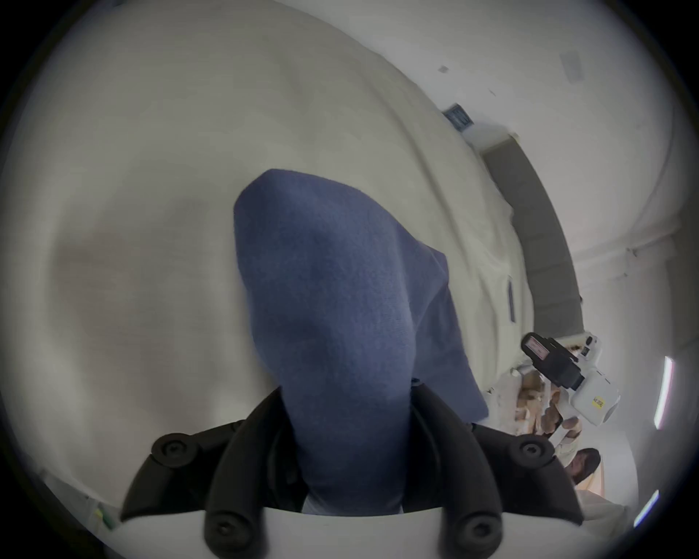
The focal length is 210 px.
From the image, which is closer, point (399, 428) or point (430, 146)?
point (399, 428)

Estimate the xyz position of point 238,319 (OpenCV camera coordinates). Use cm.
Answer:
(-6.0, 2.1, 10.0)

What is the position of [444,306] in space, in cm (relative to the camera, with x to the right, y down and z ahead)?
(11.0, 3.1, 22.4)

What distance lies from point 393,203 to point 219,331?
0.646 feet

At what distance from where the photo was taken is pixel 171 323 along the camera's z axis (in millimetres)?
77

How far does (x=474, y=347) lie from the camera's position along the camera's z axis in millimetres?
291

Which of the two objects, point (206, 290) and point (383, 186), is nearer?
point (206, 290)

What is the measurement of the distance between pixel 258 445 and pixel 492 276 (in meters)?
0.536

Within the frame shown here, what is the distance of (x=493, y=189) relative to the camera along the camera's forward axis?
76.9 centimetres

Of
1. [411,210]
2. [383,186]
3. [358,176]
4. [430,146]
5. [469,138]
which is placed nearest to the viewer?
[358,176]

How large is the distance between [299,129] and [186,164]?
0.335 ft

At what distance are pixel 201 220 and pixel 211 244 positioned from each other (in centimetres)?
1.6

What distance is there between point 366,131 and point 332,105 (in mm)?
53

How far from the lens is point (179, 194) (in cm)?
8.7

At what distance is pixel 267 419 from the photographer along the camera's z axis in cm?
6.0

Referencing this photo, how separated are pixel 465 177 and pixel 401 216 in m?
0.436

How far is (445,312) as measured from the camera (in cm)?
22.2

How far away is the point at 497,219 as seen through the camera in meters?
0.607

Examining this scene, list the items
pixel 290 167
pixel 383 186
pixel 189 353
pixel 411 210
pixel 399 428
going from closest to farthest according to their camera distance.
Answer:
pixel 399 428, pixel 189 353, pixel 290 167, pixel 383 186, pixel 411 210

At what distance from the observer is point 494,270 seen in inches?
17.71

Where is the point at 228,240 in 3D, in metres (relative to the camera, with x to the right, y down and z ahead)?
(-0.069, -0.023, 0.103)

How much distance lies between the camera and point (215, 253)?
0.321ft

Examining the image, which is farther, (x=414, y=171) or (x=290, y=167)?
(x=414, y=171)
